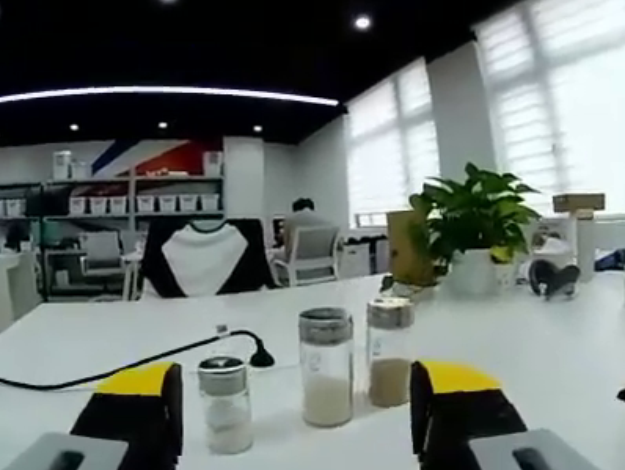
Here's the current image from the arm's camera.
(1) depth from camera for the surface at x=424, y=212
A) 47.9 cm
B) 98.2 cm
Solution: B)
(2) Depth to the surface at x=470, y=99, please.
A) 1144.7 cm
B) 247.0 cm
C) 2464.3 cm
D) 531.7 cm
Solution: B)
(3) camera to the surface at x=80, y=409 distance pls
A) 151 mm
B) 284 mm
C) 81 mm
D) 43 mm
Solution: B)
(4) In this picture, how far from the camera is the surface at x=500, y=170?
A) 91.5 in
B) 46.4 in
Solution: A)
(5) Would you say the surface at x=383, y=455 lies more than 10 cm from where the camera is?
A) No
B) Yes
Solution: B)
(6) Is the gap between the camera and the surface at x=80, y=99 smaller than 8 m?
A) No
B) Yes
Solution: B)
